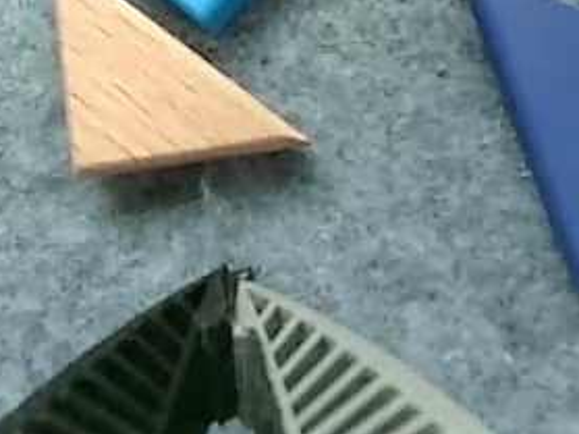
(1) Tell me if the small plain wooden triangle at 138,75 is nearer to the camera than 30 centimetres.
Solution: yes
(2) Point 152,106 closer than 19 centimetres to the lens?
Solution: yes
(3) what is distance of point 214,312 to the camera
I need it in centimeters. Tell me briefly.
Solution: Point 214,312 is at a depth of 12.2 centimetres.
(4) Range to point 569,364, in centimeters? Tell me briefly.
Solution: In this image, the depth of point 569,364 is roughly 13.3 centimetres.
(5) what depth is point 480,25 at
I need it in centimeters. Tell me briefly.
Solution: The distance from the camera to point 480,25 is 12.9 centimetres.
